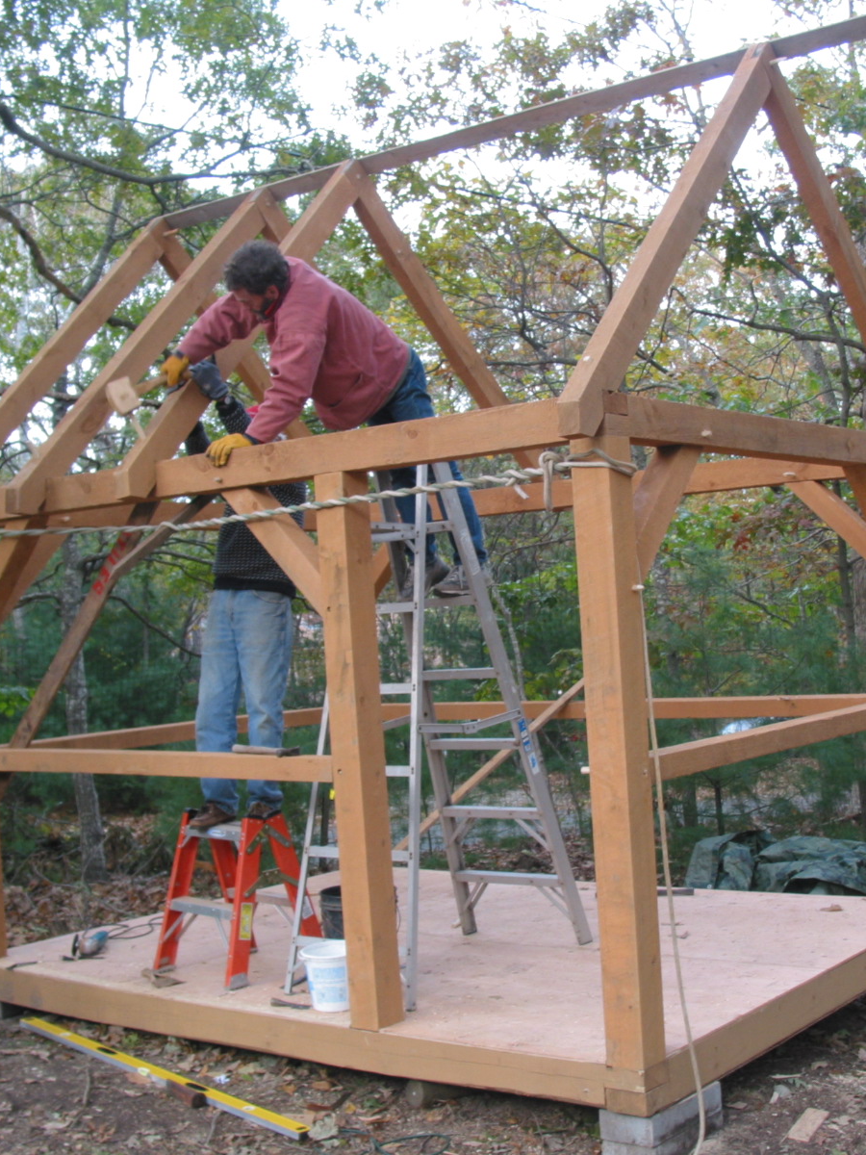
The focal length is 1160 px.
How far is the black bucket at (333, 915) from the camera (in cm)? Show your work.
Edges: (329, 886), (333, 939)
Actual size ≈ 20.0 cm
Apparent size = √((333 - 329)² + (939 - 886)²) = 53 px
Depth = focal length × actual size / apparent size = 1160 × 20.0 / 53 = 437.7 cm
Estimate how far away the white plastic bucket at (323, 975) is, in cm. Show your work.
Edges: (321, 938), (324, 1012)
Actual size ≈ 24.1 cm
Apparent size = √((324 - 321)² + (1012 - 938)²) = 74 px
Depth = focal length × actual size / apparent size = 1160 × 24.1 / 74 = 377.8 cm
